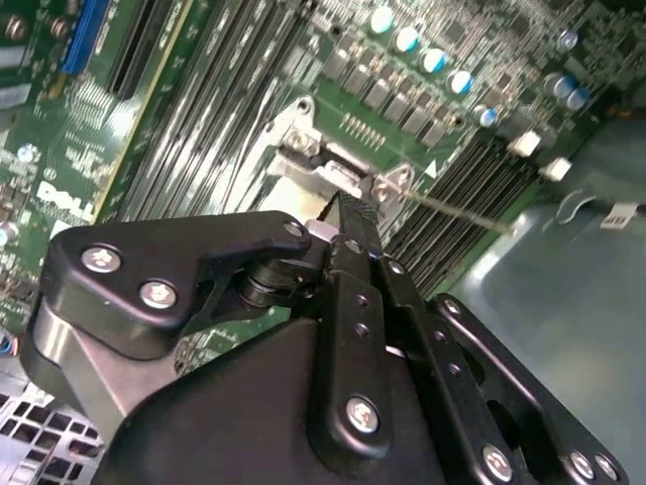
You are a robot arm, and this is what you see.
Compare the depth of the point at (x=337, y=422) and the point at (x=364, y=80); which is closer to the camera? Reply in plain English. In this photo, of the point at (x=337, y=422) and the point at (x=364, y=80), the one closer to the camera is the point at (x=337, y=422).
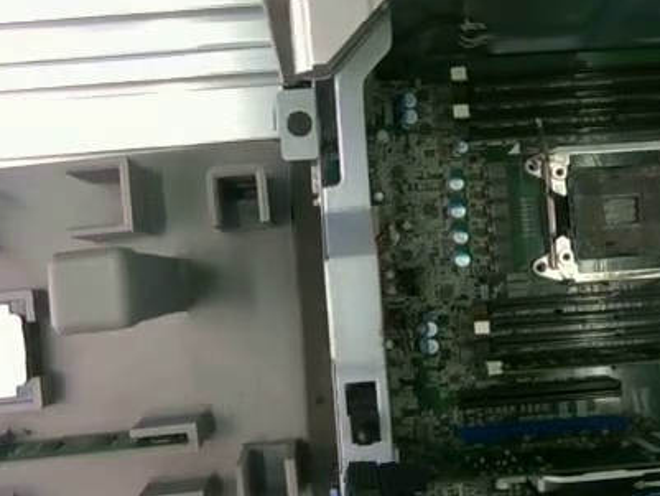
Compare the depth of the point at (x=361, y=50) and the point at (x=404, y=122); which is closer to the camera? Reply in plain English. In this photo, of the point at (x=361, y=50) and the point at (x=404, y=122), the one closer to the camera is the point at (x=361, y=50).
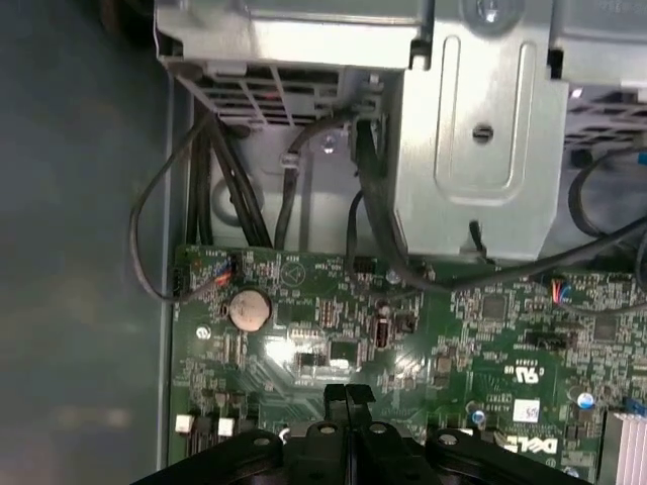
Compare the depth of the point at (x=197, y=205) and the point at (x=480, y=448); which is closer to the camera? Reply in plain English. In this photo, of the point at (x=197, y=205) and the point at (x=480, y=448), the one closer to the camera is the point at (x=480, y=448).
